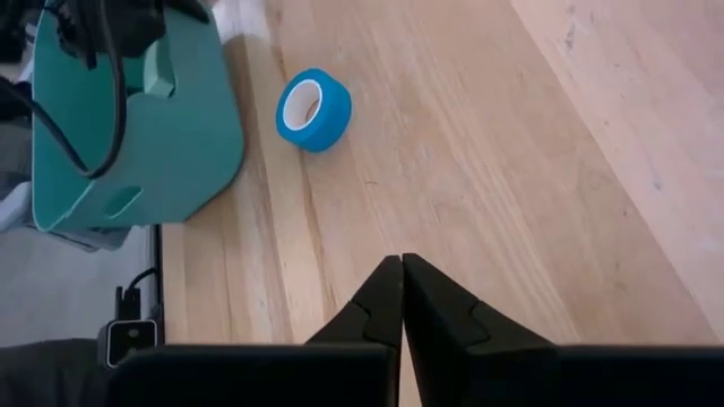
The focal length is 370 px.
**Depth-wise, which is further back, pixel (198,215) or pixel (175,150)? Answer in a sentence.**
Pixel (198,215) lies farther out.

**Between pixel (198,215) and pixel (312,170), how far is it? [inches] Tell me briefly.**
Estimated: 6.5 inches.

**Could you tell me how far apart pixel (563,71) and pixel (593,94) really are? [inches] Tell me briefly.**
Estimated: 0.9 inches.

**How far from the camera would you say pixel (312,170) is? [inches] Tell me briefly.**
Close to 11.9 inches.

